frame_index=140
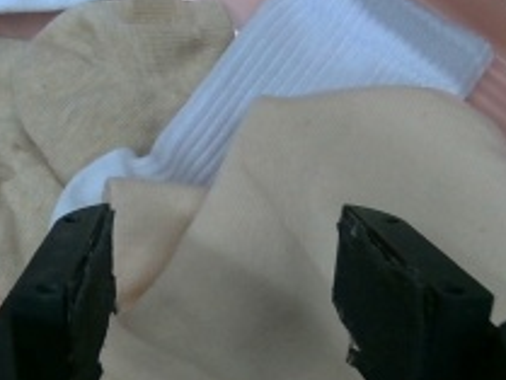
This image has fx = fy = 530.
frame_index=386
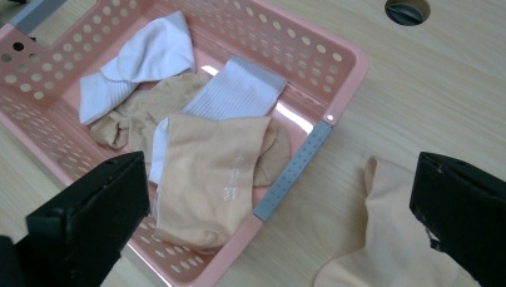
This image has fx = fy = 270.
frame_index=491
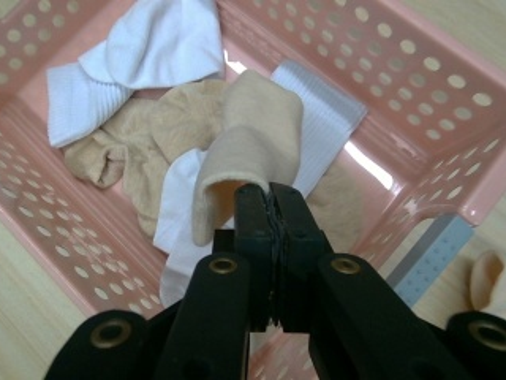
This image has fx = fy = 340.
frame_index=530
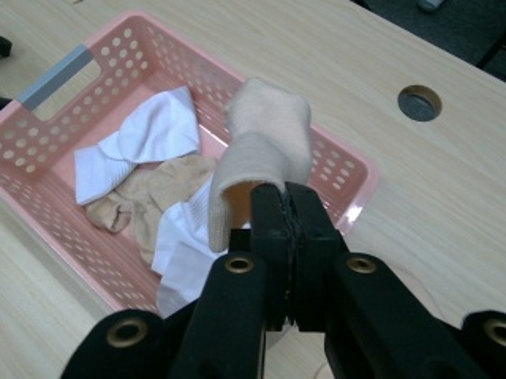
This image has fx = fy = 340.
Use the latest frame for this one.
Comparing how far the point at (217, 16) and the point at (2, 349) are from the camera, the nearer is the point at (2, 349).
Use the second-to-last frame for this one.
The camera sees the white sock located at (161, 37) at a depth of 245 millimetres.
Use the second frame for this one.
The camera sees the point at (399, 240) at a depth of 223 millimetres.
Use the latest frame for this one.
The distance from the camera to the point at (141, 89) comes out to 402 millimetres.
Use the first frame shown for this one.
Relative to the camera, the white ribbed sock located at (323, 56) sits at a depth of 169 millimetres.
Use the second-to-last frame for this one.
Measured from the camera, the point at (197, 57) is 246 millimetres away.
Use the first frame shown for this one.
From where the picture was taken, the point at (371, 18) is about 174 millimetres away.
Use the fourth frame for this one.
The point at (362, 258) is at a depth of 74 millimetres.
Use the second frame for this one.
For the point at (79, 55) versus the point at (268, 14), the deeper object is the point at (79, 55).
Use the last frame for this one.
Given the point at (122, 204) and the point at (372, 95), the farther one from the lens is the point at (372, 95).
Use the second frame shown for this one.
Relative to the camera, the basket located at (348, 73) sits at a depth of 217 millimetres.
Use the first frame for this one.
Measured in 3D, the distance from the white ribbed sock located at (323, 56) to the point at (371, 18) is 21 millimetres.
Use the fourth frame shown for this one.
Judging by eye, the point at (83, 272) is 251 millimetres from the camera.
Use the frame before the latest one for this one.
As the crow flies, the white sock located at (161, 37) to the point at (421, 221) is 208 millimetres.
